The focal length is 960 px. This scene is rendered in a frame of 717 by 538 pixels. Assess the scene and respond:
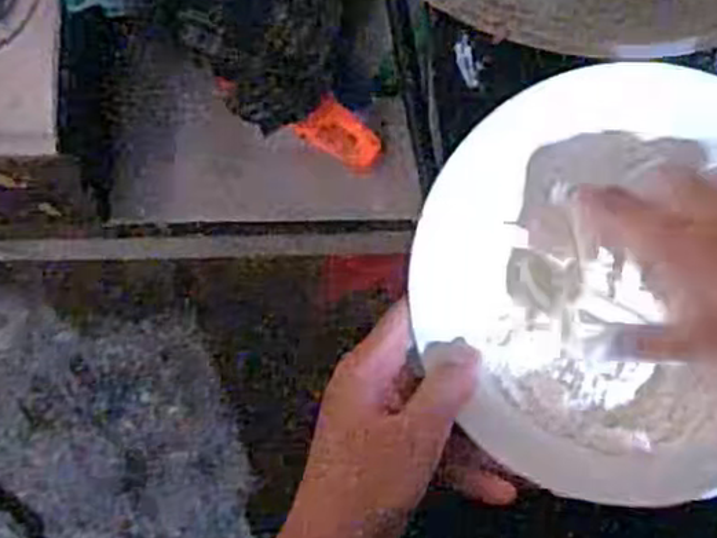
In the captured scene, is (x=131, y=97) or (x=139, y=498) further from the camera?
(x=139, y=498)

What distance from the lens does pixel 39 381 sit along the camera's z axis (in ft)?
4.661

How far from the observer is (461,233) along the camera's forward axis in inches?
16.91

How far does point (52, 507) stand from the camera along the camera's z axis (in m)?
1.402

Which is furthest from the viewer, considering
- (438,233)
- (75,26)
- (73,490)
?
(73,490)

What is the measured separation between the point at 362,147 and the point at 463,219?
34.2cm

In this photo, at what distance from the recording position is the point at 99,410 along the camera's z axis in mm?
1399

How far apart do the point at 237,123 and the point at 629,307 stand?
412 millimetres

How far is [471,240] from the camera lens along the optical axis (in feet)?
1.430

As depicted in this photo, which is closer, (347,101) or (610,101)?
(610,101)

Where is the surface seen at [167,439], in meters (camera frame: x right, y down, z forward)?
(-0.267, 0.240, 1.397)

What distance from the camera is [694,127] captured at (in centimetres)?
41.6

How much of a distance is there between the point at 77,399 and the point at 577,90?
3.706ft

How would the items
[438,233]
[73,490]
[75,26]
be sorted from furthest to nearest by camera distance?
[73,490], [75,26], [438,233]

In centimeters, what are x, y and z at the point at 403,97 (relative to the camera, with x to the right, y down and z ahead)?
(3.6, -13.5, 74.7)

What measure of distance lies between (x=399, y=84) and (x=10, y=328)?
2.928 ft

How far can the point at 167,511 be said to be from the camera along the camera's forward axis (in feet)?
4.572

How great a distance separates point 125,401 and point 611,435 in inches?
42.43

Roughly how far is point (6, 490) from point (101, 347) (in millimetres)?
255

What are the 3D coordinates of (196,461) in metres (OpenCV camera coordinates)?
(-0.227, 0.273, 1.399)

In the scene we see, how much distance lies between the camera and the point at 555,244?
1.489 ft

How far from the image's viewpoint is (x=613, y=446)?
1.341ft

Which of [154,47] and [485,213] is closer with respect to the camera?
[485,213]
